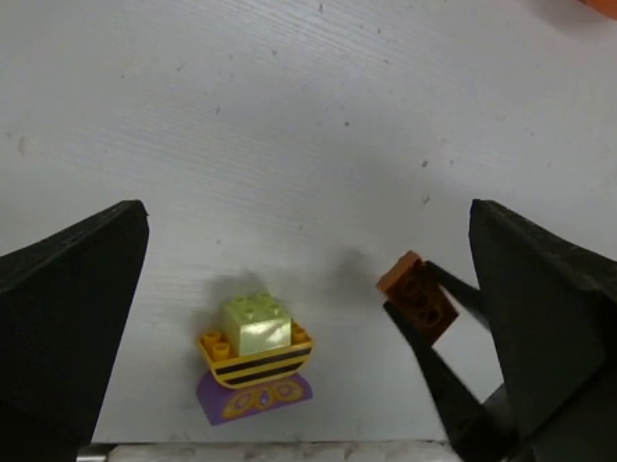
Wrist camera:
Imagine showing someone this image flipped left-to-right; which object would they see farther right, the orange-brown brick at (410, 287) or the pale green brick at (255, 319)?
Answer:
the pale green brick
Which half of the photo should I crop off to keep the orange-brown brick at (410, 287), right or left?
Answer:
left
